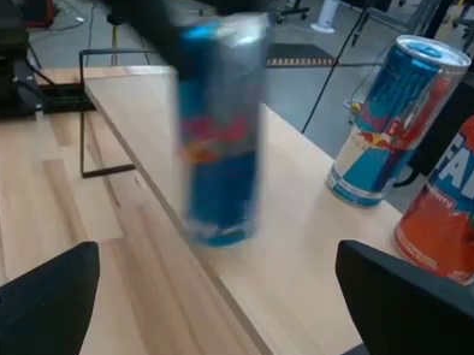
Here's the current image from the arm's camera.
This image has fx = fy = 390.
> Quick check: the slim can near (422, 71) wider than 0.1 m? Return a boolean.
false
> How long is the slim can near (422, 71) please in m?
0.141
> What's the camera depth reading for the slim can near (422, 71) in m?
0.271
